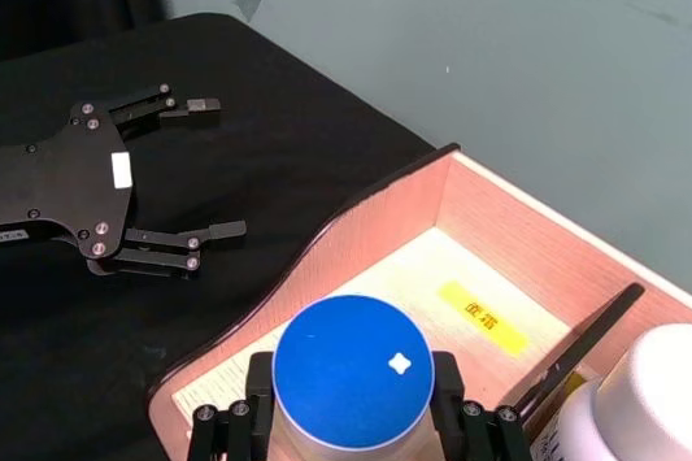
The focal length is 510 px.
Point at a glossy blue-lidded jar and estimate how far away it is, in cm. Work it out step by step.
Pixel: (353, 360)
Edge pixels: (353, 296), (353, 460)
Apparent size = 460 - 296 = 164 px
Actual size ≈ 4.6 cm
Distance = focal length * actual size / apparent size = 510 * 4.6 / 164 = 14.3 cm
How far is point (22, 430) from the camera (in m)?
0.290
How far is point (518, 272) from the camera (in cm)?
26.5
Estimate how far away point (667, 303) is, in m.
0.206
